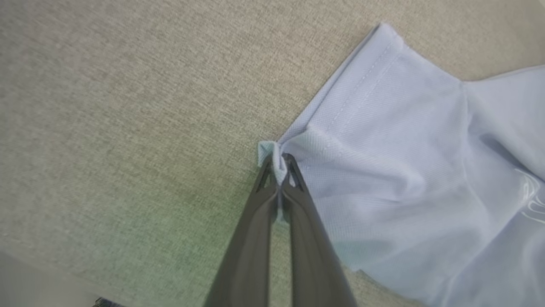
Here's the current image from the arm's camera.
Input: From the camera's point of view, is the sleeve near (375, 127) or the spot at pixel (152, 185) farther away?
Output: The sleeve near (375, 127) lies farther out.
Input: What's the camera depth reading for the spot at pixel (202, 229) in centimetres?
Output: That's 10 cm.
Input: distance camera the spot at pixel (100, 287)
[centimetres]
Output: 9 cm from the camera.
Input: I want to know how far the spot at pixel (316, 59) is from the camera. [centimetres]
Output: Estimated at 11 cm.
